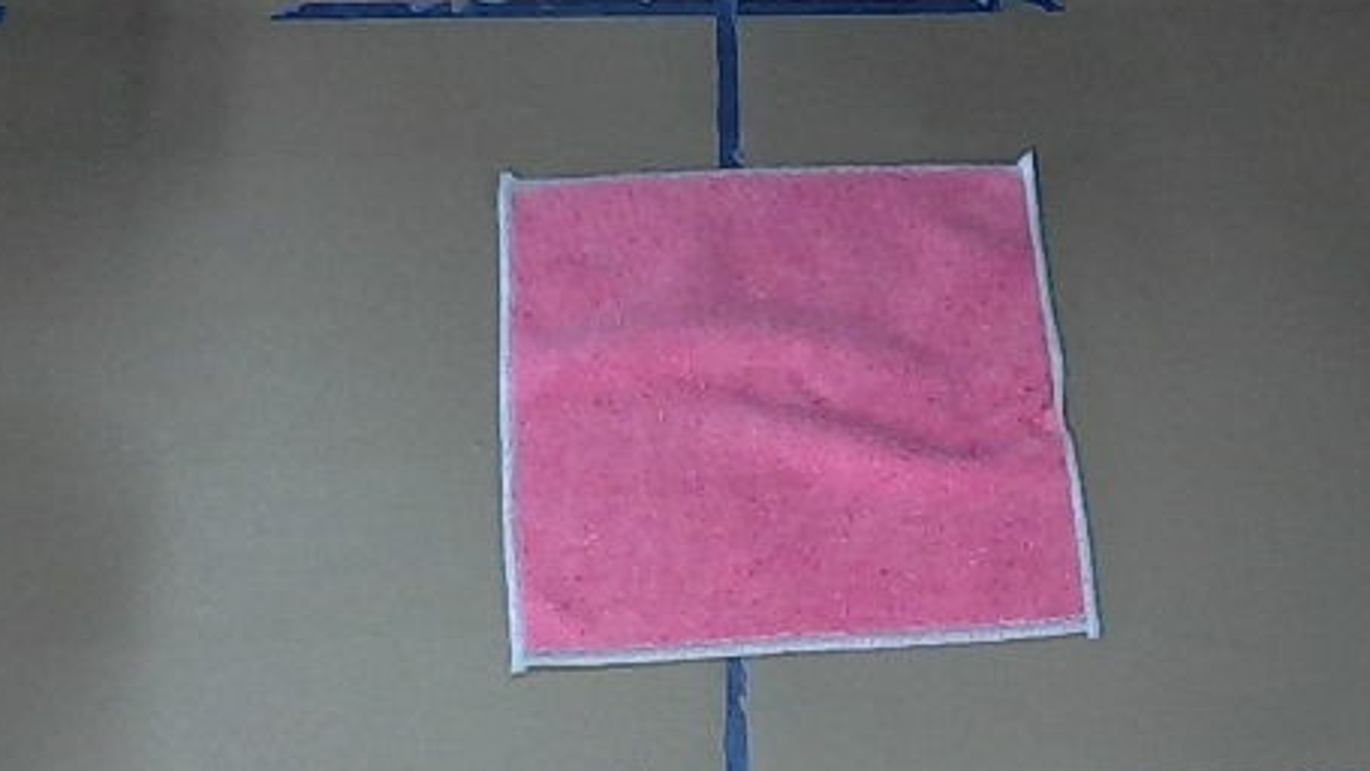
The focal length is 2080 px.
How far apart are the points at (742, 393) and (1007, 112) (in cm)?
19.8
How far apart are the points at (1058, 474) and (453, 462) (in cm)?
26.0
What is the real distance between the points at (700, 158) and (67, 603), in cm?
33.9
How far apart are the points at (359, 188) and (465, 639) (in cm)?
23.0
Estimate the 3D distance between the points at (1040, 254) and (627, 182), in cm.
19.1
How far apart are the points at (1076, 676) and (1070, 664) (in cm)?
0.6
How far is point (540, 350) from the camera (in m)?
0.912
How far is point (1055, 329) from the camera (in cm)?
93.2
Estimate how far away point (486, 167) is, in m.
0.955
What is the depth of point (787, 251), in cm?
93.3
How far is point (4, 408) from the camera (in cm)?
89.2
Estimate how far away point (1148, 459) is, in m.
0.909
